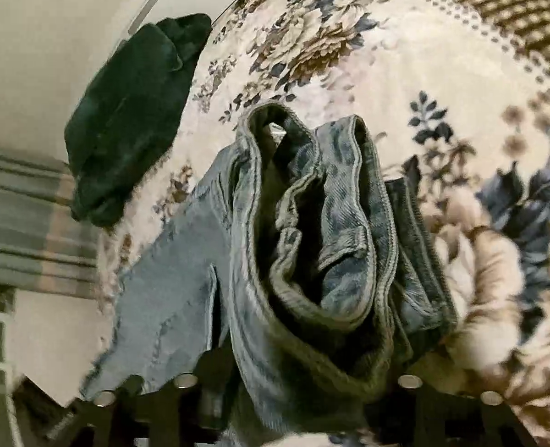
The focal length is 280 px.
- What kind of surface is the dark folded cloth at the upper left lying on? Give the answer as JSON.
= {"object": "dark folded cloth", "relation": "on", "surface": "flower-patterned fabric"}
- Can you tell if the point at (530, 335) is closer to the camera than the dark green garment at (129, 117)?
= yep
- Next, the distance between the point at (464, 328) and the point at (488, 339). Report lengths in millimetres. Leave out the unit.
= 24
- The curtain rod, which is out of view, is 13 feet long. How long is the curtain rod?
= 13 feet
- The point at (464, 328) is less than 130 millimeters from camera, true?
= nope
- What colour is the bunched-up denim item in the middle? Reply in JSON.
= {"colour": "greyish blue"}
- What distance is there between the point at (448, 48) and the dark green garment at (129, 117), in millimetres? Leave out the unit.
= 898
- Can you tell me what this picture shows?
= A crumpled piece of denim clothing and a dark green cloth lie on a floral-patterned fabric, with parts of a black gripper at the bottom edge.
